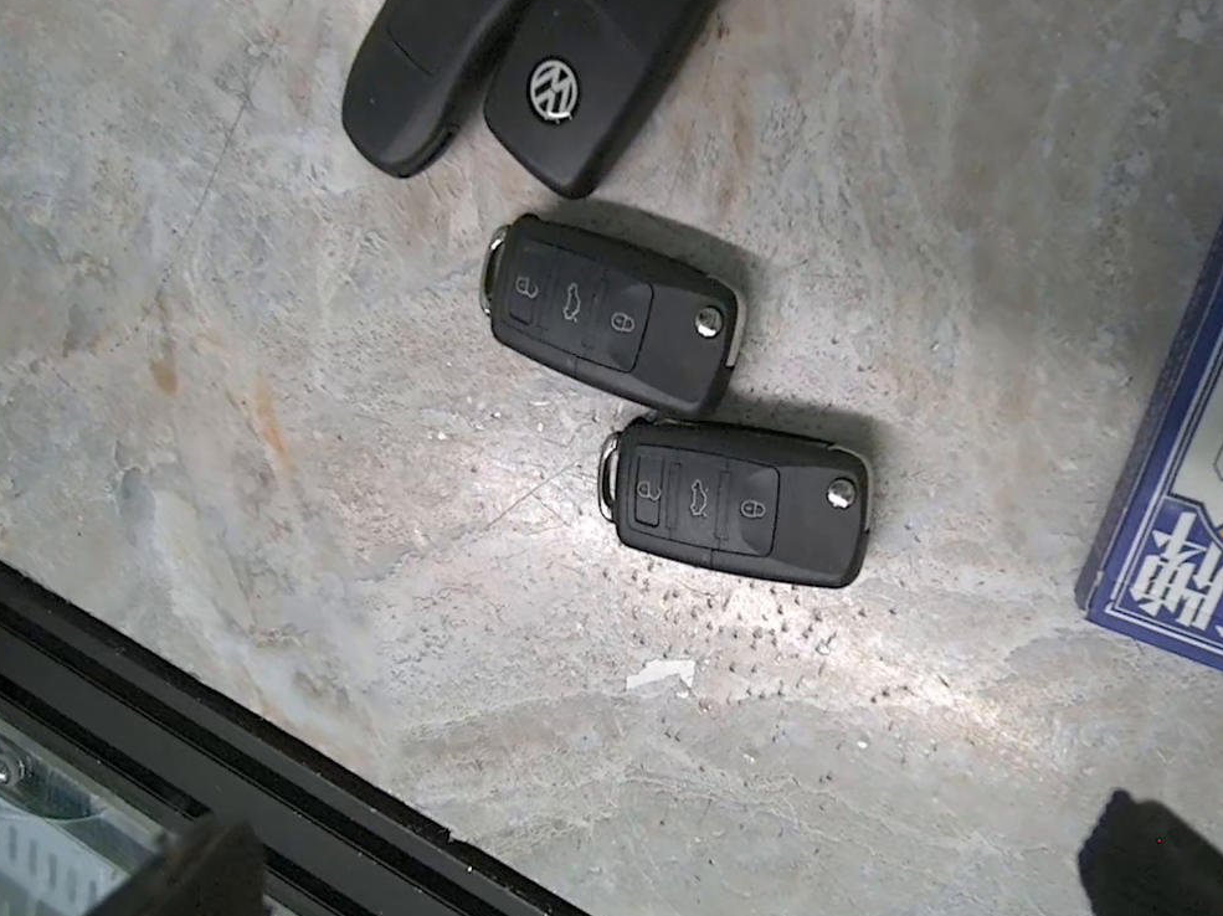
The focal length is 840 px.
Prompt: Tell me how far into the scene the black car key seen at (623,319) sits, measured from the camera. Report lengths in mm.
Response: The black car key seen at (623,319) sits about 205mm away.

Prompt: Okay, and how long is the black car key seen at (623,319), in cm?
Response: It's 6.9cm long.

